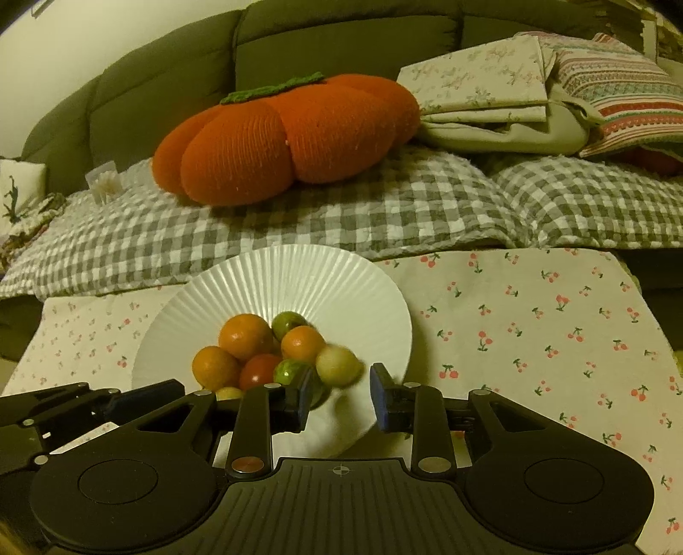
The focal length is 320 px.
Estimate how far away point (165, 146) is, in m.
0.322
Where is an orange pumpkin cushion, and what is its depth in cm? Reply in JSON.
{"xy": [233, 155], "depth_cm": 27.8}
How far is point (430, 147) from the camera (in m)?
0.436
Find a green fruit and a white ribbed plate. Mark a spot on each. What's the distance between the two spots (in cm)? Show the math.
Green fruit: pixel (288, 320), depth: about 23.5 cm
White ribbed plate: pixel (340, 291), depth: about 25.5 cm
Gap across the image: about 4.4 cm
Depth gap = 25.5 - 23.5 = 2.0 cm
Straight-line distance = sqrt(gap across the image^2 + depth gap^2) = sqrt(4.4^2 + 2.0^2) = 4.8 cm
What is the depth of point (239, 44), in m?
0.629
